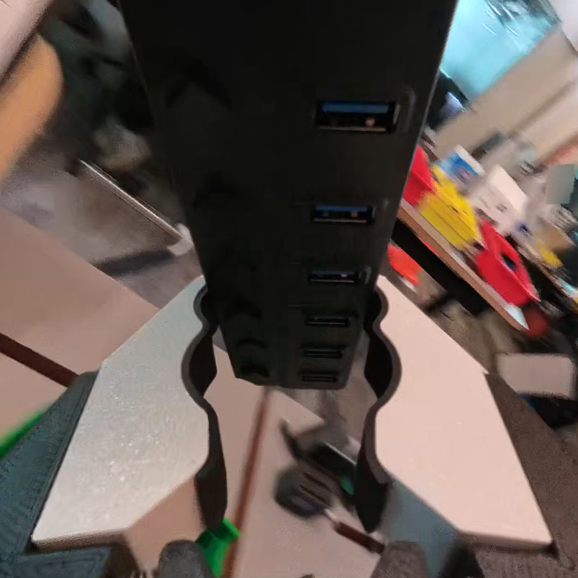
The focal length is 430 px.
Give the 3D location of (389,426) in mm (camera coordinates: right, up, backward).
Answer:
(19, -25, -77)

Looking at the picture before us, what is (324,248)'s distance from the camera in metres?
0.10

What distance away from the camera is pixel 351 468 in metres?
0.59

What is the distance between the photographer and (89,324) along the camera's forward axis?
541mm

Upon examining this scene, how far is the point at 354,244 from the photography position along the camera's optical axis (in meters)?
0.10

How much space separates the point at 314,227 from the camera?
3.73 inches

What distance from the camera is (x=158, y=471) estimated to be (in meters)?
0.07

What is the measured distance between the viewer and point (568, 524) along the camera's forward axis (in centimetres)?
6.1

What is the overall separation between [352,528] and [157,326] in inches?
26.06

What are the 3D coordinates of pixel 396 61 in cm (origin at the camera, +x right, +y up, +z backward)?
(1.6, 3.3, -6.5)

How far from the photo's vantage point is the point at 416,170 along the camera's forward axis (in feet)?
5.44

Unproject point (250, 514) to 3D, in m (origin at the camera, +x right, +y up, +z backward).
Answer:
(-0.048, -0.293, -0.539)

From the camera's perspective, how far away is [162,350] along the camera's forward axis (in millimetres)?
96
